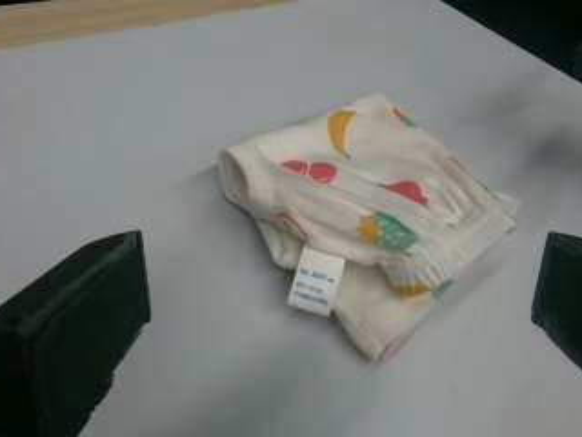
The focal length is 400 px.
- So how far away from us is the label in this picture?
[A] 11 centimetres
[B] 29 centimetres
[C] 18 centimetres
- [C] 18 centimetres
- What width must the gripper clear to close on the label?
[A] 4 centimetres
[B] 1 centimetre
[C] 2 centimetres
[D] 6 centimetres
- [C] 2 centimetres
